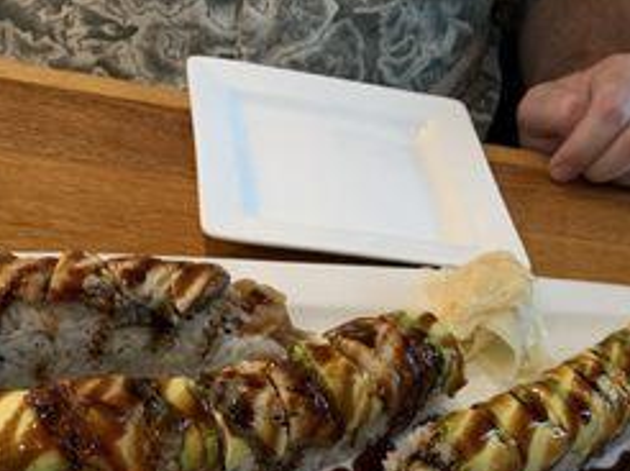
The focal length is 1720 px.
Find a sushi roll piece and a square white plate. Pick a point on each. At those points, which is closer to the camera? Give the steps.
Sushi roll piece: at (198, 423), depth ≈ 56.5 cm
Square white plate: at (341, 167), depth ≈ 72.9 cm
Depths: 56.5 < 72.9
Closer to the camera: sushi roll piece
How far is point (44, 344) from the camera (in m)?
0.597
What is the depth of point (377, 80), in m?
0.792
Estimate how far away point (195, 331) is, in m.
0.614
